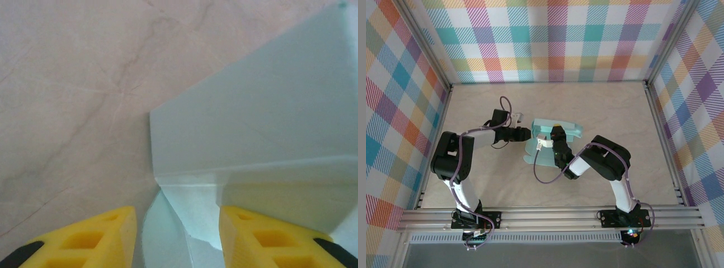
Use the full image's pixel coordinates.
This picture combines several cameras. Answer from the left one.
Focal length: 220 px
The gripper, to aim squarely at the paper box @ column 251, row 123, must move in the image up.
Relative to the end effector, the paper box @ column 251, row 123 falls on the right.
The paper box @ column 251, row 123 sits 2.8 inches from the camera.
